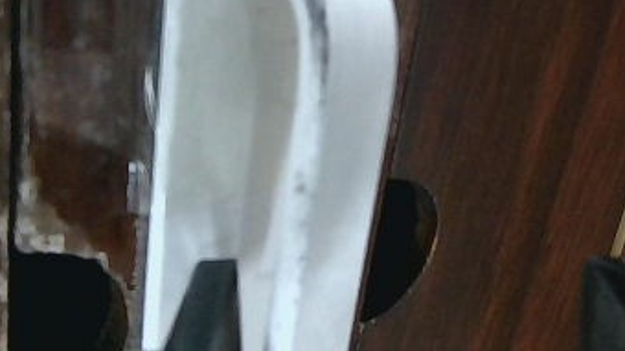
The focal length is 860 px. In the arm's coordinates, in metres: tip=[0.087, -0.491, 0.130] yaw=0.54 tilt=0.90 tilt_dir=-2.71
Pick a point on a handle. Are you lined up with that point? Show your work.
Handle: at (296, 179)
Going straight down, the gripper lands at: (408, 291)
Error right in the image ≈ 0.015 m, after correcting for the viewing angle (in raw pixels, the point is left of the landing spot)
Error up in the image ≈ 0.029 m
Image right, in the arm's axes = (cos(yaw), sin(yaw)) = (cos(0.54), sin(0.54)) = (0.858, 0.514)
Image up, in the arm's axes = (-sin(yaw), cos(yaw)) = (-0.514, 0.858)
Move = error right × image right + error up × image up = 0.015 × (0.858, 0.514) + 0.029 × (-0.514, 0.858) = (-0.002, 0.033) m
Target = tip + move = (0.087, -0.491) + (-0.002, 0.033) = (0.085, -0.458) m
Length of the move = √((-0.002)² + 0.033²) = 0.033 m
Lined up (within 0.02 m)? 0.033 ≥ 0.02, so no
